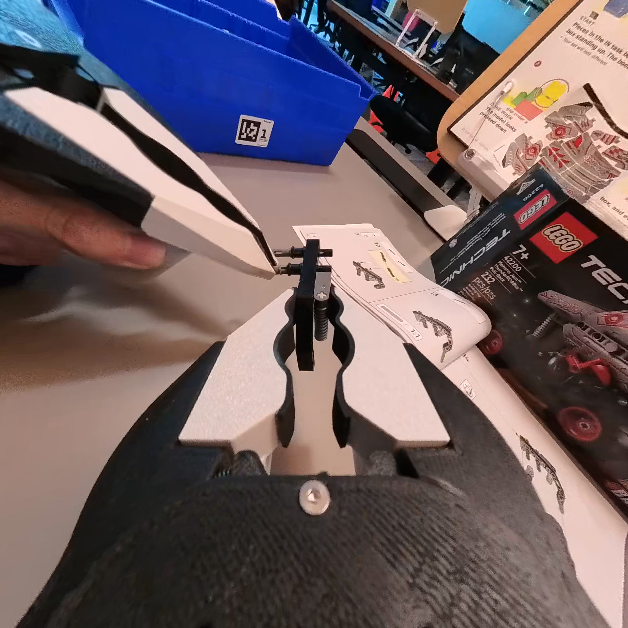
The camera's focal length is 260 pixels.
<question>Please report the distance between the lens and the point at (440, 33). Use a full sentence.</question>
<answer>Along the camera's viewing axis, the point at (440, 33) is 1.439 metres out.</answer>
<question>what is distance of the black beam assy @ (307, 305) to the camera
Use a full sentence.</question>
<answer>Measured from the camera, the black beam assy @ (307, 305) is 0.125 metres away.</answer>
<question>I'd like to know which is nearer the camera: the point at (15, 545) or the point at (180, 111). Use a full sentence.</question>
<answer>Between the point at (15, 545) and the point at (180, 111), the one closer to the camera is the point at (15, 545).</answer>
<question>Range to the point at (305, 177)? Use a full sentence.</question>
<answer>Relative to the camera, the point at (305, 177) sits at a depth of 0.346 metres.</answer>
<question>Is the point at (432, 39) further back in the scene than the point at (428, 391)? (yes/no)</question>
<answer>yes</answer>
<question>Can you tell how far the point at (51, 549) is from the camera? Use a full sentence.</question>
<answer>Along the camera's viewing axis, the point at (51, 549) is 0.100 metres out.</answer>
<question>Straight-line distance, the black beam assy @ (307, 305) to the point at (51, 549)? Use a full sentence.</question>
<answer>A string stretched from the black beam assy @ (307, 305) to the point at (51, 549) would measure 0.137 metres.</answer>
